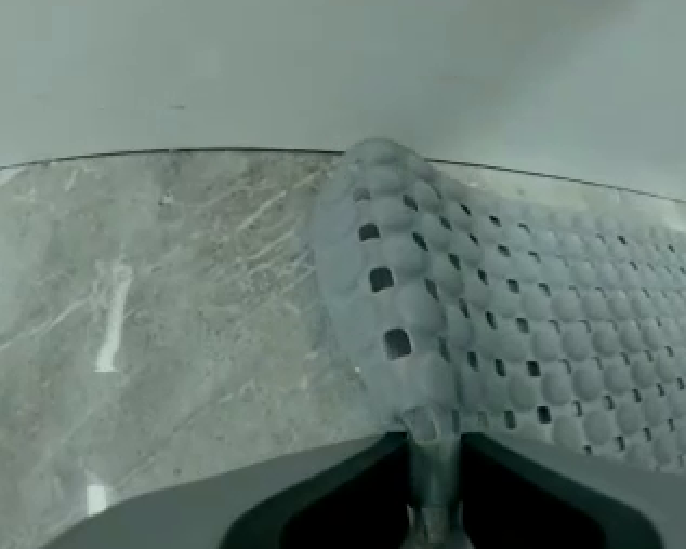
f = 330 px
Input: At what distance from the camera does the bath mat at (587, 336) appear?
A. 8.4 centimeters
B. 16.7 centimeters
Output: B. 16.7 centimeters
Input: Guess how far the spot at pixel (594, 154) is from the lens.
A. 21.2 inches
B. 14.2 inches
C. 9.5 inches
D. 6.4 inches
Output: C. 9.5 inches
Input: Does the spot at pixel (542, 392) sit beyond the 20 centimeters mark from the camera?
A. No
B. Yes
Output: A. No
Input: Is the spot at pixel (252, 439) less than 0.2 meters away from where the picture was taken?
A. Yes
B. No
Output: A. Yes
